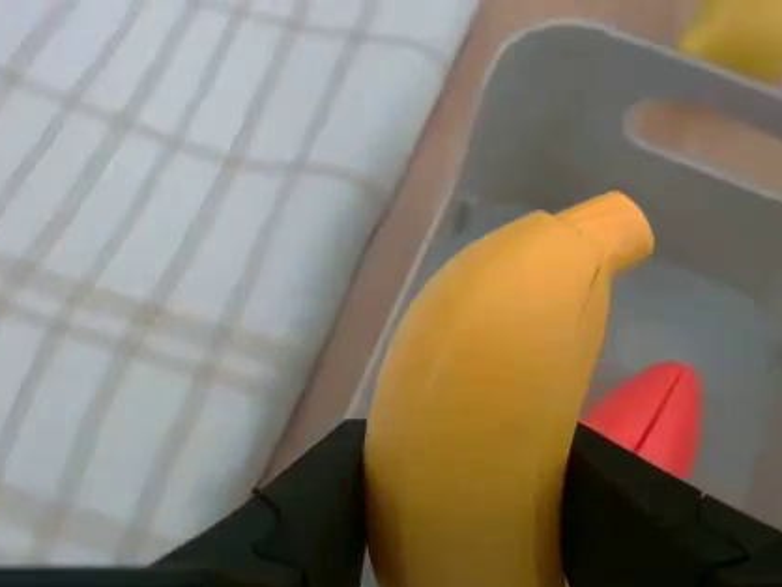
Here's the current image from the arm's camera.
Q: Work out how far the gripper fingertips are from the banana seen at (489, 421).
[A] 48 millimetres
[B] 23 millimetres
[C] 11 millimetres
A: B
